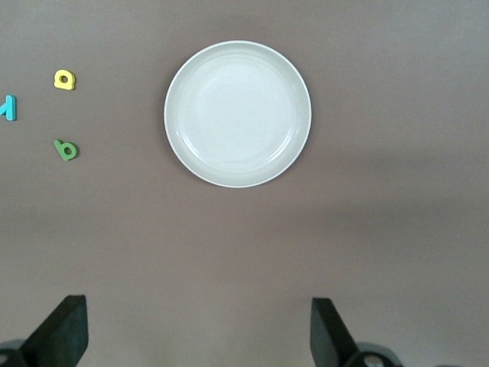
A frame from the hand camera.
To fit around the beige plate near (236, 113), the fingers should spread 20 centimetres.
